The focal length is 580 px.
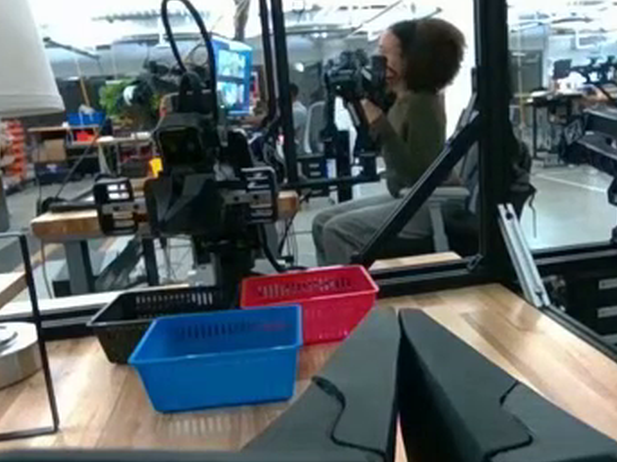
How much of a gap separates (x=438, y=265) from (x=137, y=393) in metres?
0.460

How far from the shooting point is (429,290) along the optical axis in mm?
805

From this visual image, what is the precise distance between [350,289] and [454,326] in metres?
0.141

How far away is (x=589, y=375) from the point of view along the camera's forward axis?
1.733ft

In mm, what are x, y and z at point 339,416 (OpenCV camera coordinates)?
(4, 21, 64)

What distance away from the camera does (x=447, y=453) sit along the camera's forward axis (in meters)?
0.070

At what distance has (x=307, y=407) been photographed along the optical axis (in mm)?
67

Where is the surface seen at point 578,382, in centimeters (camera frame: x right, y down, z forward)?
(25.0, 14.0, 51.6)

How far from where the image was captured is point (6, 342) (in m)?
0.673

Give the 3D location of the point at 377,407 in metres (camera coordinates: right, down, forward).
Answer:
(0.008, 0.020, 0.066)

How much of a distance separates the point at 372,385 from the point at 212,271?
74.1 centimetres

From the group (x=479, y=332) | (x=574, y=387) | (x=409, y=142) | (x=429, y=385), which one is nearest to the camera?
(x=429, y=385)

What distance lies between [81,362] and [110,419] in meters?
0.156

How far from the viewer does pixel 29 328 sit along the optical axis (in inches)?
27.89

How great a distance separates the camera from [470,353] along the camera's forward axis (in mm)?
81

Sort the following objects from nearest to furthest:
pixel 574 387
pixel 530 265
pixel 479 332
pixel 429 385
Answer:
pixel 429 385 → pixel 574 387 → pixel 479 332 → pixel 530 265

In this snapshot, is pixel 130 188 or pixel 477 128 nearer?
pixel 130 188

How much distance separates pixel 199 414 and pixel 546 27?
480.7cm

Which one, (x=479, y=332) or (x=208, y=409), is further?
(x=479, y=332)

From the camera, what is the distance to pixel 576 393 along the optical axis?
49.9cm

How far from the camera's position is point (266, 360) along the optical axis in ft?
1.750

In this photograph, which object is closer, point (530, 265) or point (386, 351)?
point (386, 351)

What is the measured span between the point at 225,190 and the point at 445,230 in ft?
5.235
